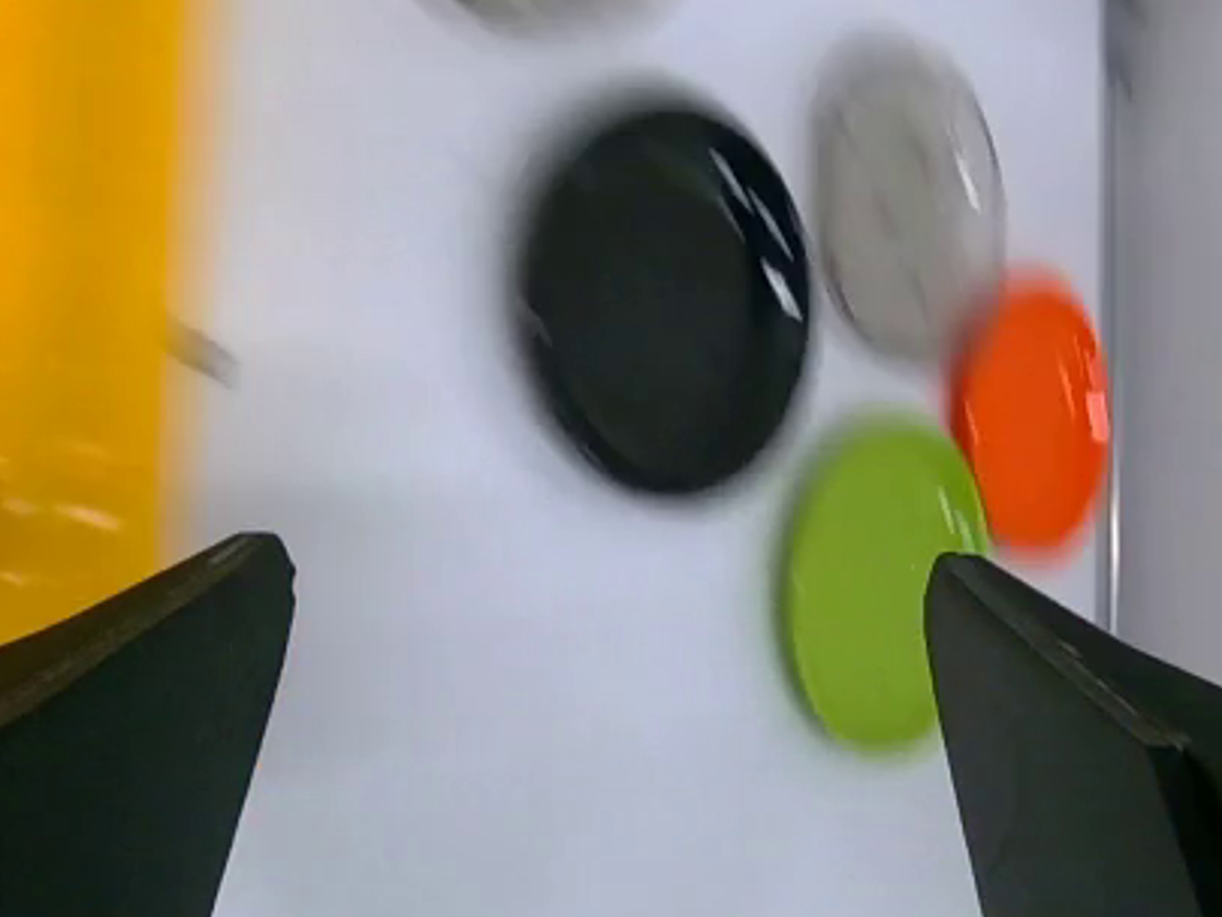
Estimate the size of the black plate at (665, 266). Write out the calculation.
Actual span ≈ 13.8 cm
Edge pixels: (665, 107), (665, 493)
Apparent span = 493 − 107 = 386 px
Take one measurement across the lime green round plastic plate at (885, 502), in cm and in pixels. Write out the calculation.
Actual span ≈ 15.1 cm
Edge pixels: (829, 731), (925, 423)
Apparent span = √((925 − 829)² + (731 − 423)²) = 323 px
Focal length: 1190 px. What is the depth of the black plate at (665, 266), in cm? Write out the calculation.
Depth = focal length × actual span ÷ apparent span = 1190 × 13.8 ÷ 386 = 42.5 cm
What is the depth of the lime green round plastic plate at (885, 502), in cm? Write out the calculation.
Depth = focal length × actual span ÷ apparent span = 1190 × 15.1 ÷ 323 = 55.6 cm
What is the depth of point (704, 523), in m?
0.457
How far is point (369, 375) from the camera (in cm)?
35.4
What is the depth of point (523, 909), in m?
0.393
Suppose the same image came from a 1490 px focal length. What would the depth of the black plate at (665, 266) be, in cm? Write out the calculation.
Depth = focal length × actual span ÷ apparent span = 1490 × 13.8 ÷ 386 = 53.3 cm
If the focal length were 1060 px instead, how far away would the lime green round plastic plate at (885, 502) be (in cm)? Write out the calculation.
Depth = focal length × actual span ÷ apparent span = 1060 × 15.1 ÷ 323 = 49.6 cm
